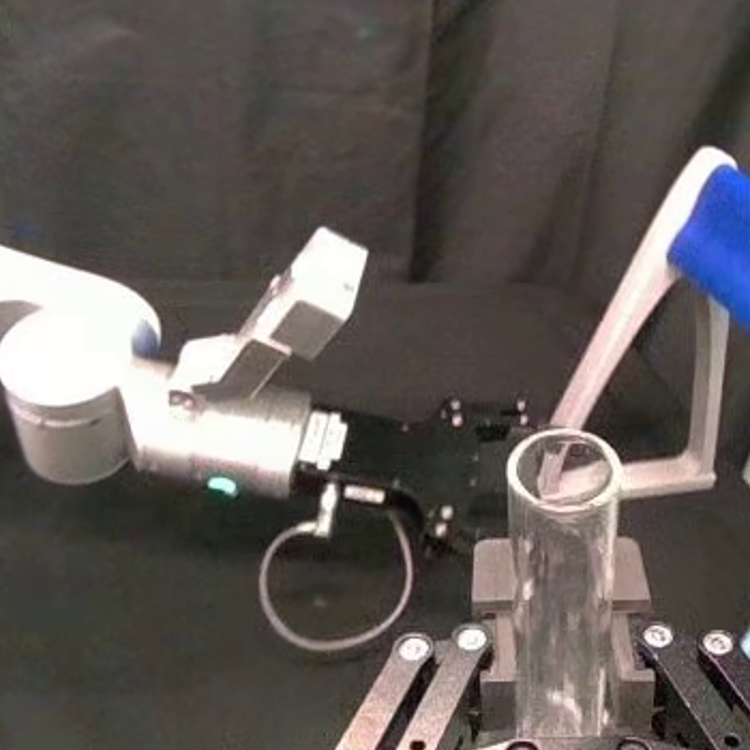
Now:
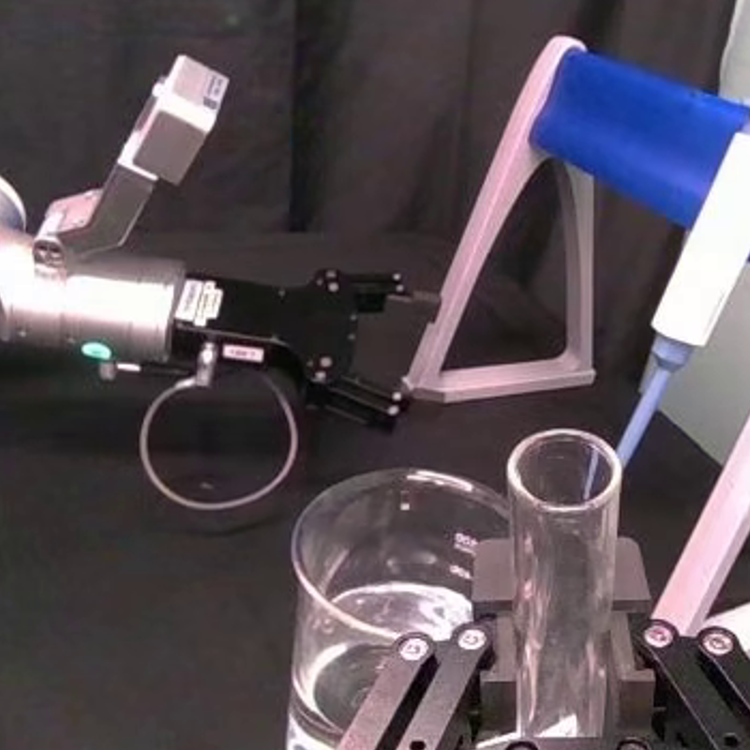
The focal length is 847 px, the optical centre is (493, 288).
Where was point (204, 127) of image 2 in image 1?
[341, 315]
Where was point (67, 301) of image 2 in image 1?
[197, 442]
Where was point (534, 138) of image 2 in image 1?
[673, 255]
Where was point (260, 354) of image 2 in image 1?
[381, 496]
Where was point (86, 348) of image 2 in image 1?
[213, 482]
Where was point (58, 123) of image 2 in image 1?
[193, 174]
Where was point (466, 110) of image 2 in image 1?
[595, 165]
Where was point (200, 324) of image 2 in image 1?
[323, 467]
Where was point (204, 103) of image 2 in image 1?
[342, 288]
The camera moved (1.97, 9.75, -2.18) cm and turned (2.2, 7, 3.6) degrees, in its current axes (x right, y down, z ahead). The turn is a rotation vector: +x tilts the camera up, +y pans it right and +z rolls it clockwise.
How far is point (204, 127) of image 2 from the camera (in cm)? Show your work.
Same point in image 1: (341, 315)
Lens distortion: small
With the camera's turn undone = (341, 315) rotated by (-2.2, -7, -3.6) degrees = (234, 362)
Disparity in y = 362 - 127 = 235 px
Pixels from centre = 362 - 288 = 74 px
Depth = (focal length * move down - pixels from centre * move ahead) / disparity = (847 * 9.75 - 74 * (-2.18)) / 235 = (8258.25 - (-161.32)) / 235 = 8419.57 / 235 = 35.8 cm
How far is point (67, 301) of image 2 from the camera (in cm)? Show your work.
Same point in image 1: (197, 442)
Lens distortion: small
With the camera's turn undone = (197, 442) rotated by (-2.2, -7, -3.6) degrees = (84, 508)
Disparity in y = 508 - 301 = 207 px
Pixels from centre = 508 - 288 = 220 px
Depth = (focal length * move down - pixels from centre * move ahead) / disparity = (847 * 9.75 - 220 * (-2.18)) / 207 = (8258.25 - (-479.6)) / 207 = 8737.85 / 207 = 42.2 cm
